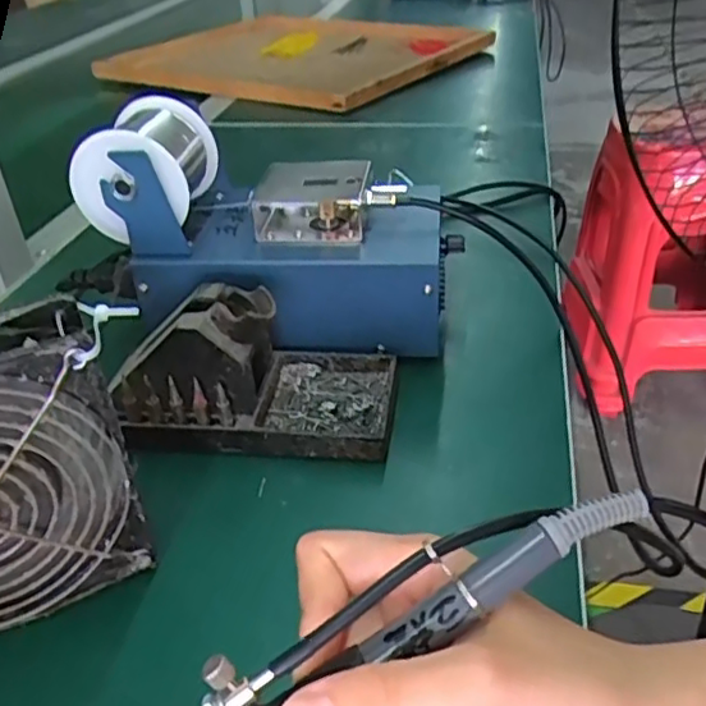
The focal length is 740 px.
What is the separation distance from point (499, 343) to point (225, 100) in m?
0.704

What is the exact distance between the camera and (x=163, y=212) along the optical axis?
1.355ft

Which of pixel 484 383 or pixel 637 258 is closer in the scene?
pixel 484 383

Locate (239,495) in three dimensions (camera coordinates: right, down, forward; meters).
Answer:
(-0.055, 0.070, 0.360)

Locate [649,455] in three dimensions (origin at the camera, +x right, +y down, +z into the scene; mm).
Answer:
(630, 219, 1565)

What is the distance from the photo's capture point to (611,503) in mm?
221

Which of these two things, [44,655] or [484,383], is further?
[484,383]

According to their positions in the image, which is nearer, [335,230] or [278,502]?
[278,502]

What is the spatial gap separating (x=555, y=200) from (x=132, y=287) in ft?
1.233

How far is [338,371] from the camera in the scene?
43.1 centimetres

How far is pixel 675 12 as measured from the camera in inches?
19.01

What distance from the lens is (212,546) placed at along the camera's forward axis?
33.7 centimetres

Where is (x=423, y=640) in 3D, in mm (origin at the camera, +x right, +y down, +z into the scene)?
(20, 82, 210)

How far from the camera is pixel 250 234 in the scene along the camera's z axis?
1.435 feet

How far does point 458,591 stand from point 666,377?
160.1 centimetres

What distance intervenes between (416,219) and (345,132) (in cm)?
42.6

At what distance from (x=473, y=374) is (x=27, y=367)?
0.255 metres

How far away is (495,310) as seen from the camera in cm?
48.9

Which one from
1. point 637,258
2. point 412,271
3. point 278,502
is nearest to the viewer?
point 278,502

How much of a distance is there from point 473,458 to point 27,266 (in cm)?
39.3

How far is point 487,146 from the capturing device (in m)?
0.799

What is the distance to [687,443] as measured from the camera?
1.576 metres

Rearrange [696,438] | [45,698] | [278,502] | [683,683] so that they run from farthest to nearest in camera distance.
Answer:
[696,438] → [278,502] → [45,698] → [683,683]
